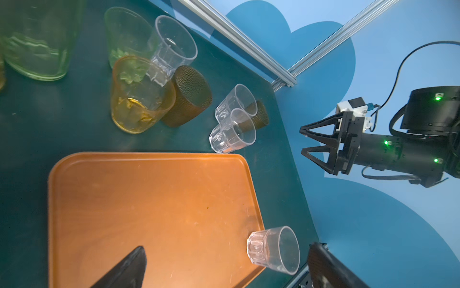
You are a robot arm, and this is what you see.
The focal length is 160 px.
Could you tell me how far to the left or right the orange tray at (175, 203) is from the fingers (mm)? left: 90
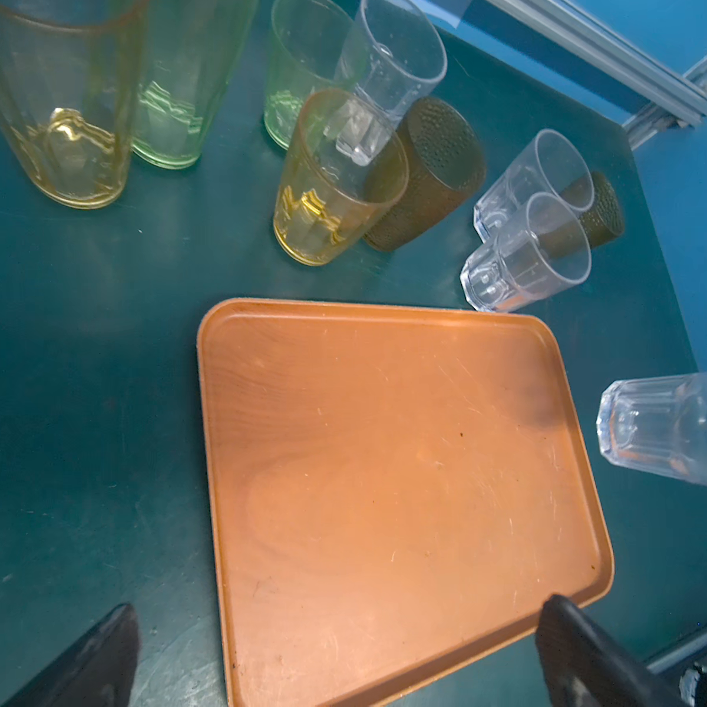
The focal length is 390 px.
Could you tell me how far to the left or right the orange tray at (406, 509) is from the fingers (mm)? right: 57
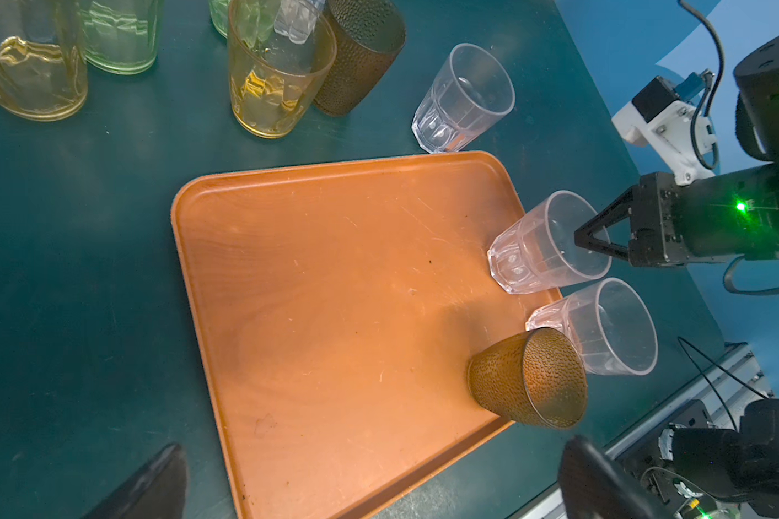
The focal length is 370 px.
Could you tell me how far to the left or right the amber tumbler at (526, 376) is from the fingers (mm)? right: 122
